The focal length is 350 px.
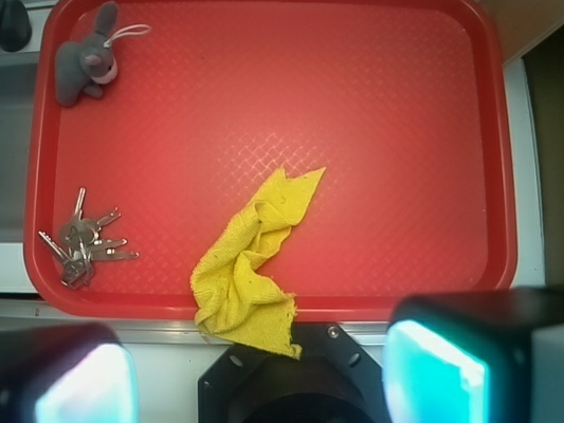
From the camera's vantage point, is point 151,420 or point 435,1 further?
point 435,1

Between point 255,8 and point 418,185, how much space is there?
209 mm

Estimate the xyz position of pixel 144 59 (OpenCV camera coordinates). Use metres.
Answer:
(-0.119, -0.132, 0.295)

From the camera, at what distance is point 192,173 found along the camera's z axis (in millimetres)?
286

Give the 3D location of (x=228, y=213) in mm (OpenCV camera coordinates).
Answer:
(-44, 1, 284)

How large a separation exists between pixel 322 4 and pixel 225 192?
0.619 feet

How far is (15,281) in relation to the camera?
0.274m

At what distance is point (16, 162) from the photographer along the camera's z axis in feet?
0.940

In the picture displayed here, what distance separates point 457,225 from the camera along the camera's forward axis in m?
0.293

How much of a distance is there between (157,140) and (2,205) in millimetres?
150

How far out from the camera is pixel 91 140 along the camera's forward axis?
285 millimetres

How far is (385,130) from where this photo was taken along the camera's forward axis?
0.980 ft

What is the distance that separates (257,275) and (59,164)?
194 millimetres

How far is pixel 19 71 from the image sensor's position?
11.55 inches

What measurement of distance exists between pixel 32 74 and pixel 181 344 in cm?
27.5

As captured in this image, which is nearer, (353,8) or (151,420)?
(151,420)

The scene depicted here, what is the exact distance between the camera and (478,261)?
0.291m

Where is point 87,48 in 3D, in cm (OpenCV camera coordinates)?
(-14.8, -12.5, 25.4)

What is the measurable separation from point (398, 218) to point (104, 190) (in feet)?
0.803

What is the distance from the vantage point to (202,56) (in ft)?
0.978
